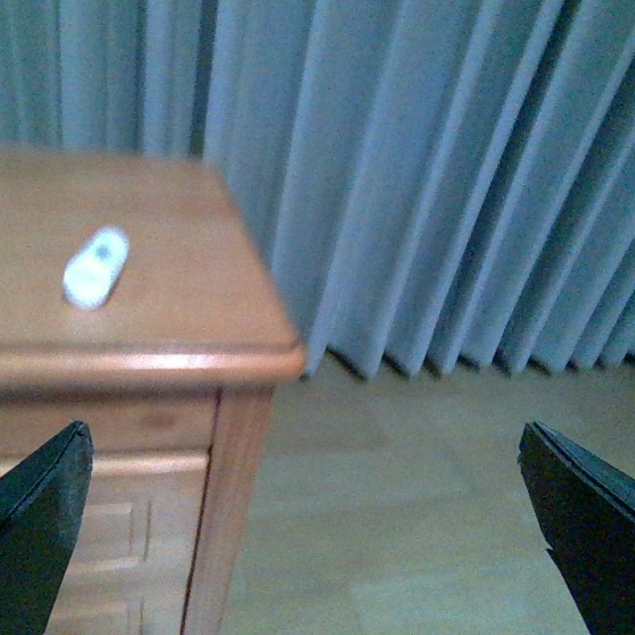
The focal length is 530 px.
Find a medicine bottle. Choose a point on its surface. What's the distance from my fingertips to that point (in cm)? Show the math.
Where the fingertips would meet: at (301, 442), depth ≈ 10.0 cm
Medicine bottle: at (94, 266), depth ≈ 33.2 cm
Forward = object depth - fingertip depth = 33.2 - 10.0 = 23.2 cm
Right of the fingertips ≈ -11.2 cm
Down from the fingertips ≈ -5.9 cm
Distance = √(forward² + right² + down²) = √(23.2² + (-11.2)² + (-5.9)²) = 26.4 cm
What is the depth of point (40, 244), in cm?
41.2
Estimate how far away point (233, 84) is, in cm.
77.4
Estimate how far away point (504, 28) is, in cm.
81.3
